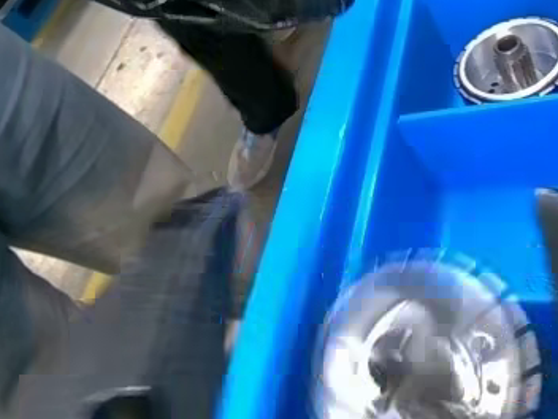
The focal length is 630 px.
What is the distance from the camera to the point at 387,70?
0.176 metres

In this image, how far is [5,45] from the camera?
0.488 m

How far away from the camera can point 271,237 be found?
0.496 ft

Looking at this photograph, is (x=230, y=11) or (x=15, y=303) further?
(x=15, y=303)

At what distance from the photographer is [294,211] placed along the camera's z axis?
152mm

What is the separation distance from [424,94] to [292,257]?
71mm

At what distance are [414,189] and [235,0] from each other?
9.3 centimetres

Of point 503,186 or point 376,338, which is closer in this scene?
point 376,338

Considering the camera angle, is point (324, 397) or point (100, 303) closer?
point (100, 303)

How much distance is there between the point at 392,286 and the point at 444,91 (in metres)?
0.085

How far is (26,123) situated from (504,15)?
1.358ft

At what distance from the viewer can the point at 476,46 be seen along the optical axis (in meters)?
0.178

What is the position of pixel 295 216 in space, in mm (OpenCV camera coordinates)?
(4, 2, 151)

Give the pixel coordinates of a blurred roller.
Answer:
(427, 376)

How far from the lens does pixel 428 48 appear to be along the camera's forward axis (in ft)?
0.613

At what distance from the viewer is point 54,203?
1.777ft

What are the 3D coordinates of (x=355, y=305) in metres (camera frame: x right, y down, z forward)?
(0.016, 0.020, 0.132)

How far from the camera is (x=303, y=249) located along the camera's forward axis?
0.474 feet
